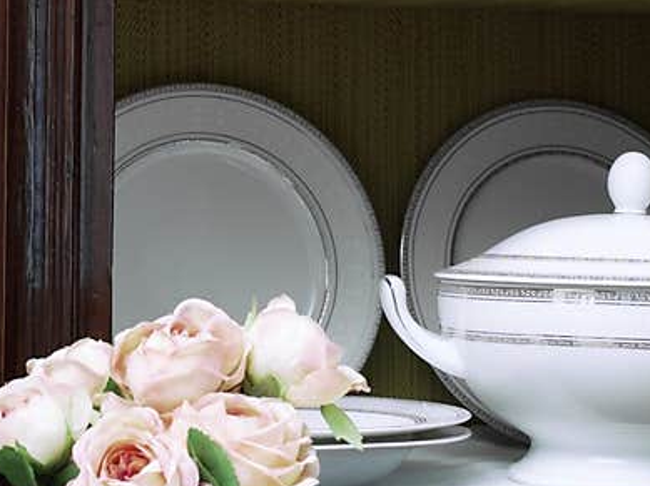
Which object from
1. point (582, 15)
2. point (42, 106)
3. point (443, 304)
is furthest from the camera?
point (582, 15)

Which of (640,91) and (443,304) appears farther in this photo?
(640,91)

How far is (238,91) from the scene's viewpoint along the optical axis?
5.33 ft

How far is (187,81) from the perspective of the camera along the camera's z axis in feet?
5.32

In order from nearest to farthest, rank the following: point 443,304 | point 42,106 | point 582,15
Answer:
point 42,106
point 443,304
point 582,15

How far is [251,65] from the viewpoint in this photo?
65.0 inches

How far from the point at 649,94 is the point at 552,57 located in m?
0.10

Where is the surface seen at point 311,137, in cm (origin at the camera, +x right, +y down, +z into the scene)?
(-1, -9, 164)

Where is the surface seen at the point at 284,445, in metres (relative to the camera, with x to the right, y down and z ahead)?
(-0.02, 0.10, 0.94)

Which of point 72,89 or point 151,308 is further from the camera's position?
point 151,308

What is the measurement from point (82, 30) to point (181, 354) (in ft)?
1.01

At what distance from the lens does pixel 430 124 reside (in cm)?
171

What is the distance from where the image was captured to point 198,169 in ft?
5.26

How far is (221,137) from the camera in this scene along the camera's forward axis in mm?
1613

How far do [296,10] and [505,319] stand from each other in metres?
0.39

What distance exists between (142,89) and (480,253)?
0.31 metres

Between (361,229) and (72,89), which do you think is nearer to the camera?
(72,89)

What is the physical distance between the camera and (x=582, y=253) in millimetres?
1379

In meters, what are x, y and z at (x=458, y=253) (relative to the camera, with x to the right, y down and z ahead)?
(0.11, 0.01, 1.67)

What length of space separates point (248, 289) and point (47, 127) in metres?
0.44

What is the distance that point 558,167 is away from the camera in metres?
1.71

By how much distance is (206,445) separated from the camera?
0.93m

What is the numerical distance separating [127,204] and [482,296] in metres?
0.32
